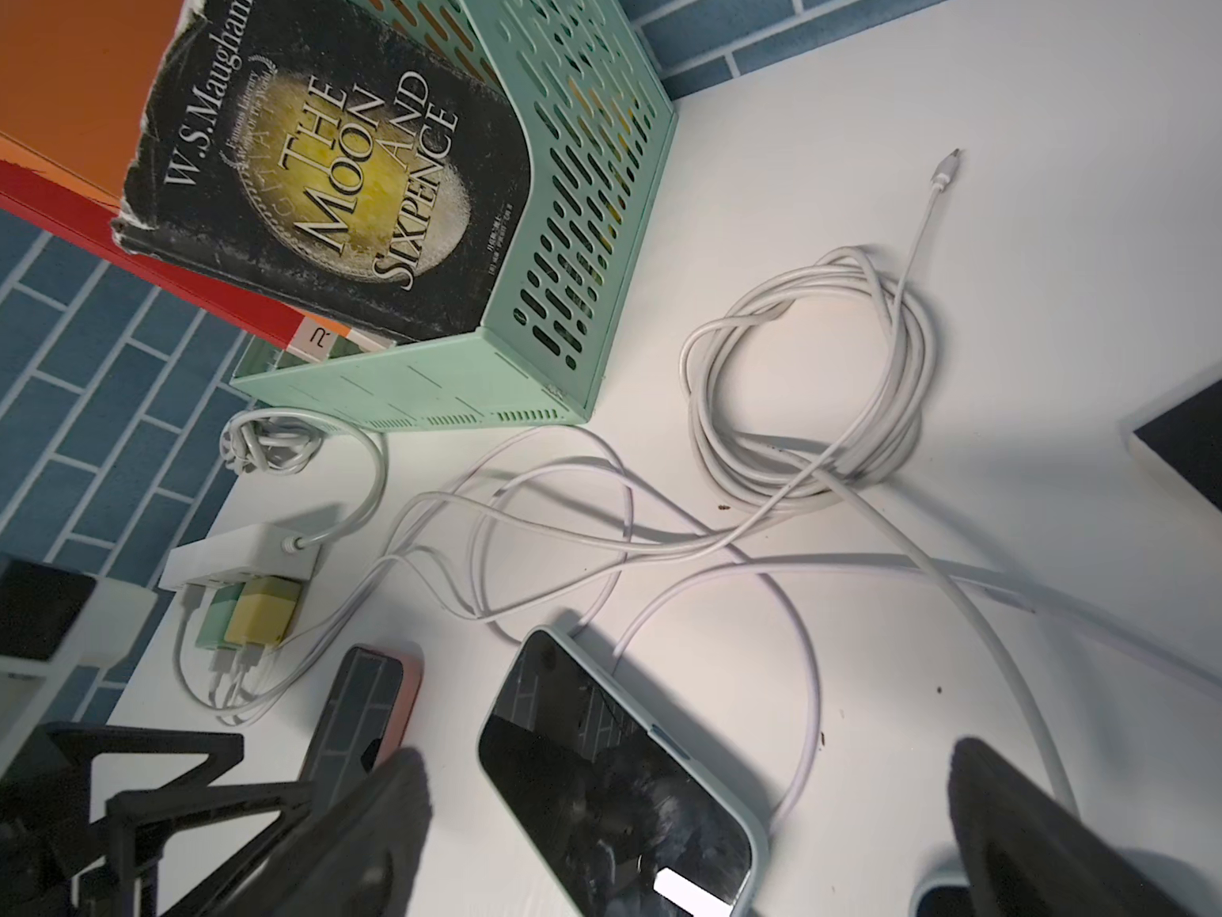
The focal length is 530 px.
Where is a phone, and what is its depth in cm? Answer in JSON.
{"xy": [647, 839], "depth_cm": 20.8}
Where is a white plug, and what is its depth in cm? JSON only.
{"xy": [225, 558], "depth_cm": 40.0}
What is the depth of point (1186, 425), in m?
0.180
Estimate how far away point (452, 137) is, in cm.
31.2
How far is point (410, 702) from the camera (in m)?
0.313
